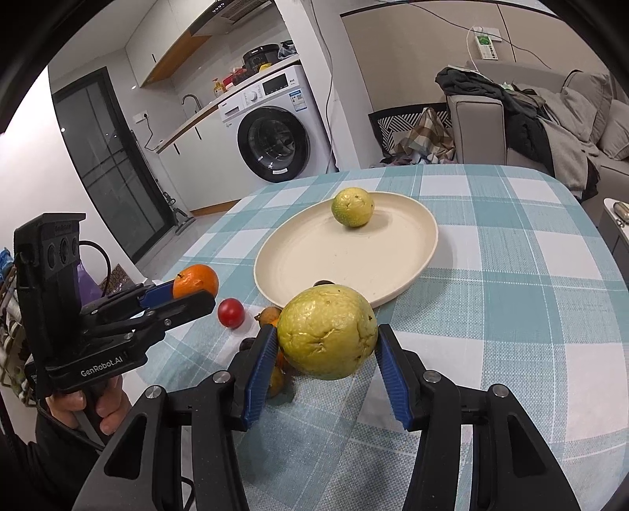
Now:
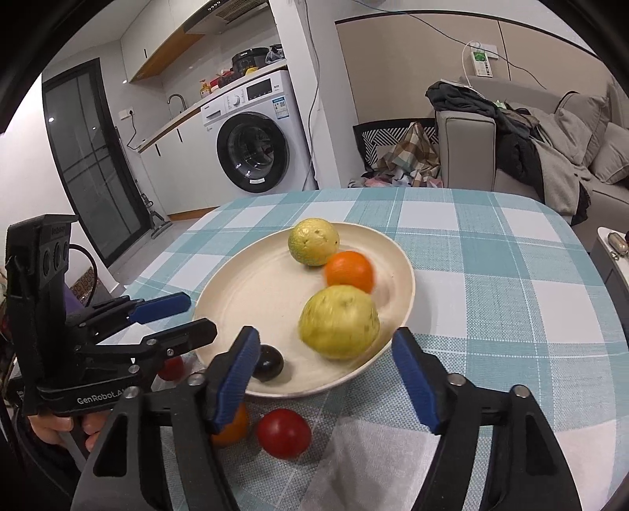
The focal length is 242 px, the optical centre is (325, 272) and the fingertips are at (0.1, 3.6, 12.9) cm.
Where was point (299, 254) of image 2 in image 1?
[342, 216]
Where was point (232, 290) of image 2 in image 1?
[286, 249]
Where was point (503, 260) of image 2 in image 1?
[509, 216]
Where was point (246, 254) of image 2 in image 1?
[292, 223]
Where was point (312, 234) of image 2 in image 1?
[353, 198]
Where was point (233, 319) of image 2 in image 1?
[290, 272]
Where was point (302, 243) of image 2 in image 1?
[345, 206]
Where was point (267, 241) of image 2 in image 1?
[312, 210]
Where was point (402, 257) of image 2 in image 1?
[427, 213]
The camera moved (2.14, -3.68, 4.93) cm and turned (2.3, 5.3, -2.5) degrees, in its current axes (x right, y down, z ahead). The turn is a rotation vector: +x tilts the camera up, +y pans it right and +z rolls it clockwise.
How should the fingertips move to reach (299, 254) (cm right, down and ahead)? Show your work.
Same point in image 1: (342, 216)
Lens distortion: too large to triangulate
Depth by eye: about 22.7 cm
Right of the camera = (x - centre x) * depth / focal length = (299 - 325) * 22.7 / 242 = -2.4 cm
Down from the camera = (y - centre y) * depth / focal length = (254 - 272) * 22.7 / 242 = -1.7 cm
Offset = (right, down, depth) - fingertips = (-2.4, -1.7, 22.7) - (0.1, 3.6, 12.9) = (-2.5, -5.3, 9.8) cm
Between the fingers? no
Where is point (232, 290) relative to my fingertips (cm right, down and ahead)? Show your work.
Same point in image 1: (286, 249)
Lens distortion: small
Corrected for the turn = (286, 249) rotated by (-2.3, -5.3, 2.5) degrees = (264, 256)
Shift in y = 256 - 290 = -34 px
Pixels from centre = 256 - 272 = -16 px
Depth = (focal length * move down - pixels from centre * move ahead) / shift = (242 * (-3.68) - (-16) * 4.93) / (-34) = (-890.56 - (-78.88)) / (-34) = -811.68 / (-34) = 23.9 cm
Right of the camera: about -9.8 cm
Down from the camera: about 1.9 cm
Offset = (right, down, depth) - fingertips = (-9.8, 1.9, 23.9) - (0.1, 3.6, 12.9) = (-9.9, -1.7, 11.0) cm
Between the fingers? no
